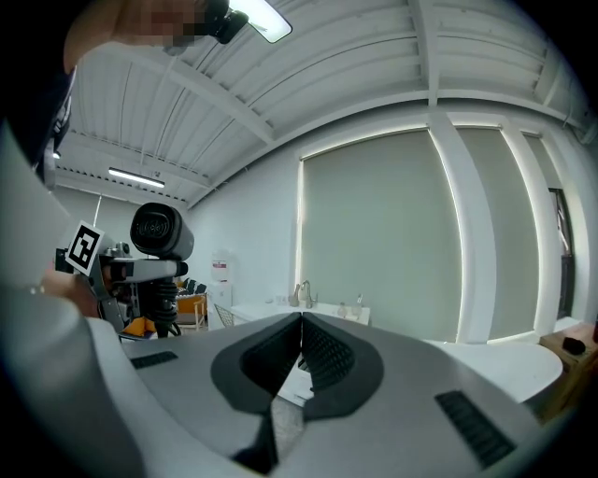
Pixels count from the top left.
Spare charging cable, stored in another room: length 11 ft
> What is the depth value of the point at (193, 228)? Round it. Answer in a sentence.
The depth of the point at (193, 228) is 3.2 m.
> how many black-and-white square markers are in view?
one
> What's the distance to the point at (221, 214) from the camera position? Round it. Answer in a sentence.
From where the picture was taken, the point at (221, 214) is about 2.5 m away.
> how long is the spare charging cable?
11 ft
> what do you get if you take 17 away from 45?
Taking 17 away from 45 leaves 28.
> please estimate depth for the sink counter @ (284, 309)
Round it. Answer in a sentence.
The camera sees the sink counter @ (284, 309) at a depth of 1.2 m.
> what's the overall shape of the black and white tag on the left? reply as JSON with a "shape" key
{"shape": "square"}
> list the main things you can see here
gripper jaws, black camera, square marker, window blinds, faucet, water dispenser, ceiling lights
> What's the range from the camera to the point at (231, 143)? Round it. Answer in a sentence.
The range from the camera to the point at (231, 143) is 1.8 m.
